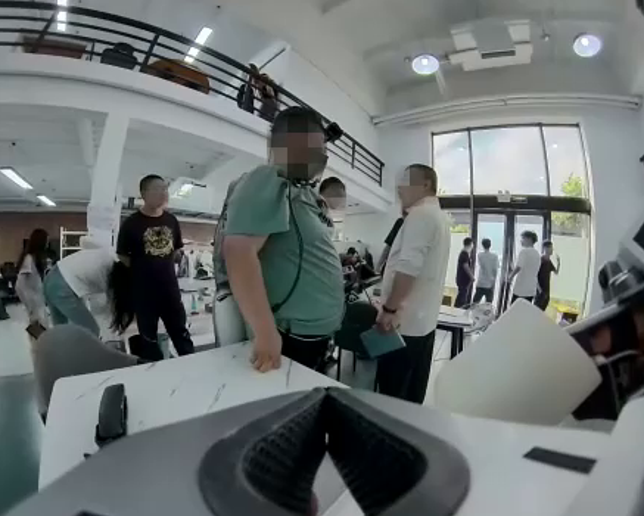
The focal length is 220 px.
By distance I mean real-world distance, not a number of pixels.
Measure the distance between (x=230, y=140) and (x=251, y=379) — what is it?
267.1 cm

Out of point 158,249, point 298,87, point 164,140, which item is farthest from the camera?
point 298,87

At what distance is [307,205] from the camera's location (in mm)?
716

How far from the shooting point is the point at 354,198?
4444 millimetres

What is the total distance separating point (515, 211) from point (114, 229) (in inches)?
251.07

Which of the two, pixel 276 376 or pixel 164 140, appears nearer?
pixel 276 376

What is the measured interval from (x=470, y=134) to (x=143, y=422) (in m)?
6.504

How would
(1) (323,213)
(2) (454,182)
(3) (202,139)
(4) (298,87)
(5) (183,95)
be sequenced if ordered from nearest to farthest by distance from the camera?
(1) (323,213) → (5) (183,95) → (3) (202,139) → (4) (298,87) → (2) (454,182)

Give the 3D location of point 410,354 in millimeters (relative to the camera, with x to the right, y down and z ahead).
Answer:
(454, 487, 1026)

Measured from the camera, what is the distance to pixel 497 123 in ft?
12.822

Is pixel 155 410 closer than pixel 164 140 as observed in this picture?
Yes

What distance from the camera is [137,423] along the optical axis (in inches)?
11.97

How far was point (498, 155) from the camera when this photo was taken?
3.998m

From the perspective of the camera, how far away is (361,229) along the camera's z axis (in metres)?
5.730

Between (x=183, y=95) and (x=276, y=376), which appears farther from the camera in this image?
(x=183, y=95)

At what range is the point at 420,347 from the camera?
40.83 inches

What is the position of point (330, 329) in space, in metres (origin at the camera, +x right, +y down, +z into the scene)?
(0.033, 0.263, 0.789)

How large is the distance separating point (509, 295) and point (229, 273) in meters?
5.278

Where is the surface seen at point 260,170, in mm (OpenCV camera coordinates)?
(-186, -268, 642)

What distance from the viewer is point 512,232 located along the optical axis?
3.837 meters

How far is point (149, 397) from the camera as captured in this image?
0.398 meters

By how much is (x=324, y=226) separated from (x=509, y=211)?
5.088 meters

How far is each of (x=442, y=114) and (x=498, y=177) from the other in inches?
75.33
